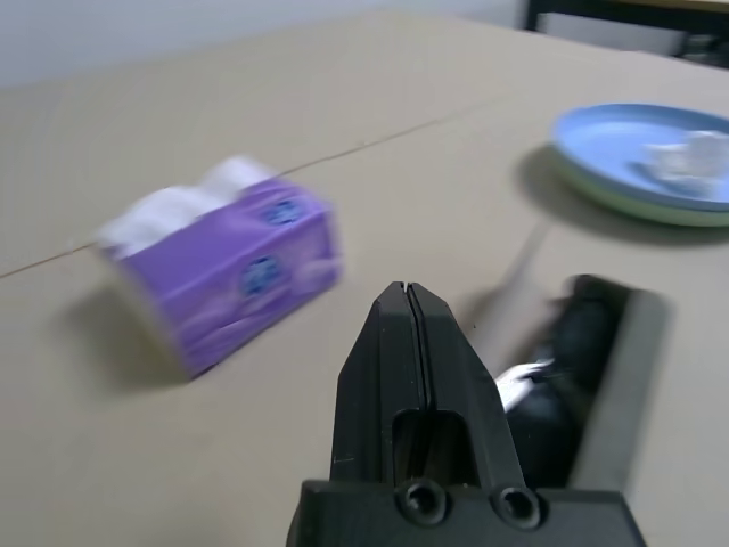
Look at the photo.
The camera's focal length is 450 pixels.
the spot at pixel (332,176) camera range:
42.8 centimetres.
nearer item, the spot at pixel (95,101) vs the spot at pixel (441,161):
The spot at pixel (441,161).
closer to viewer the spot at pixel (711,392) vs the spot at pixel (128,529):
The spot at pixel (128,529).
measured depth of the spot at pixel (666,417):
22.2 centimetres.
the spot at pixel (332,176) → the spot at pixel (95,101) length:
43.8 centimetres.
